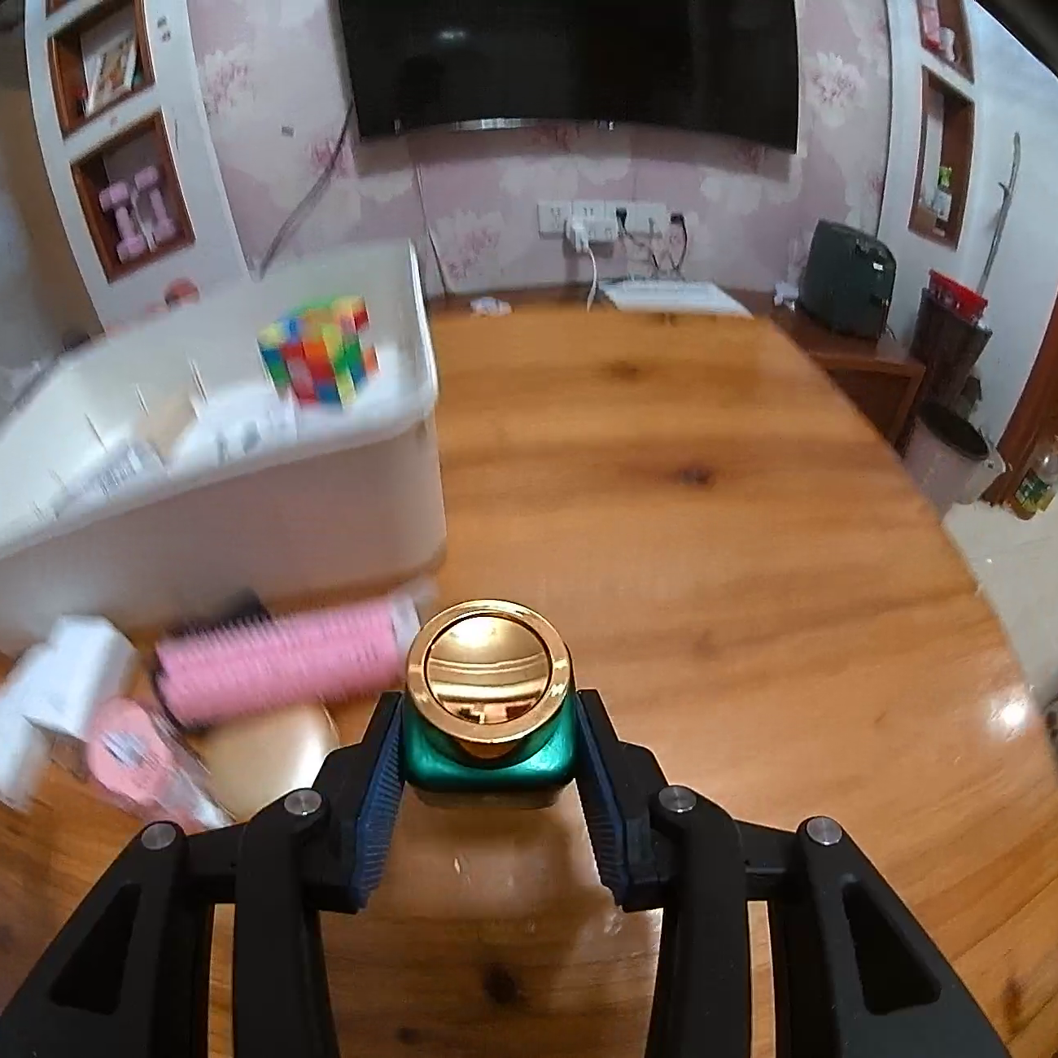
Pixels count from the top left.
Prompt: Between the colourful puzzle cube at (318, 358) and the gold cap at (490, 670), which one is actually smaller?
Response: gold cap

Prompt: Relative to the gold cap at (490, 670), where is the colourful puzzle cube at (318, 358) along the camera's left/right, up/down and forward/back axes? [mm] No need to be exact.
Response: left by 106, up by 152, forward by 178

